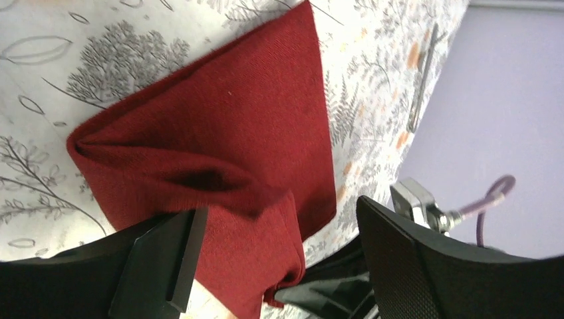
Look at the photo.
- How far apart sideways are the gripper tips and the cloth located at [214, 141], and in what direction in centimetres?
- Left by 3.9 centimetres
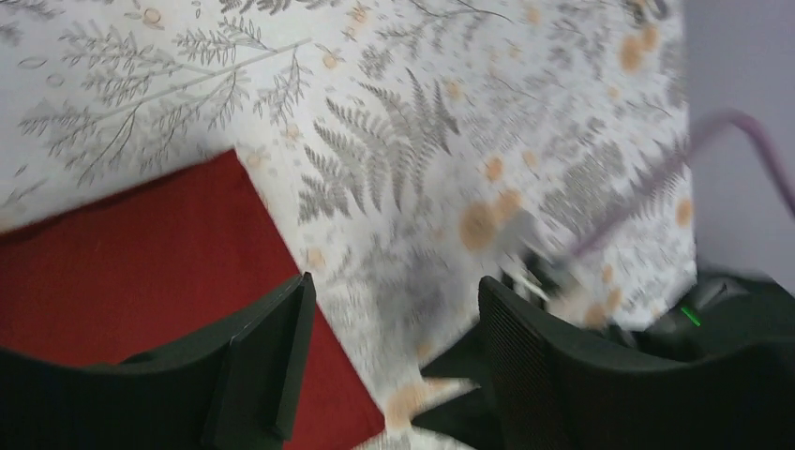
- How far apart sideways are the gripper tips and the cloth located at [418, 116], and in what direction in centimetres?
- Right by 1.7 centimetres
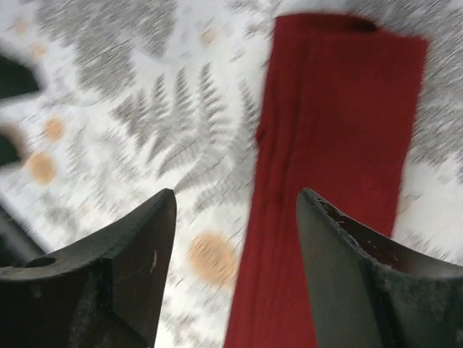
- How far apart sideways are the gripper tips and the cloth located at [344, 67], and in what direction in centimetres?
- Right by 5.9 centimetres
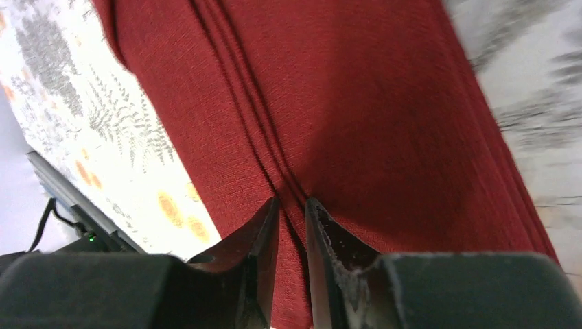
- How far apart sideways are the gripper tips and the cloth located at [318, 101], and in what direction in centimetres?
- Right by 1.0 centimetres
